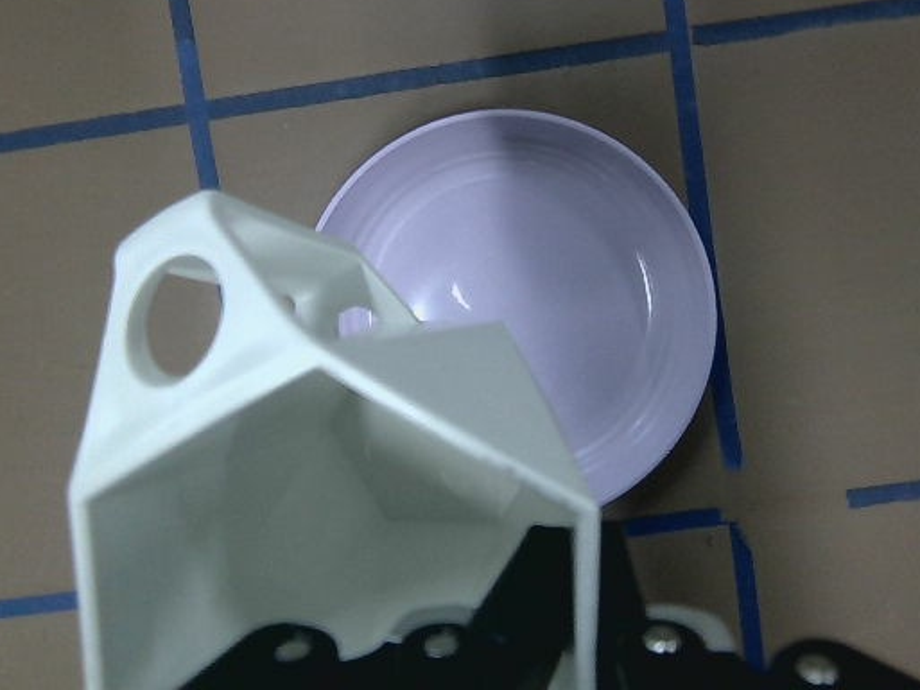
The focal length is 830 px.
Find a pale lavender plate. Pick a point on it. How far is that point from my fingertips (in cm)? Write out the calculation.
Where the fingertips would meet: pixel (571, 560), depth ≈ 16.0 cm
Pale lavender plate: pixel (520, 219), depth ≈ 41.1 cm
Forward = object depth - fingertip depth = 41.1 - 16.0 = 25.1 cm
Right of the fingertips ≈ -0.6 cm
Down from the fingertips ≈ -7.8 cm
Straight-line distance = √(forward² + right² + down²) = √(25.1² + (-0.6)² + (-7.8)²) = 26.3 cm
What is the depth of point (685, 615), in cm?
42.9
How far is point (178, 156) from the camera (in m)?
0.41
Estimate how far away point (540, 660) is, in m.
0.11
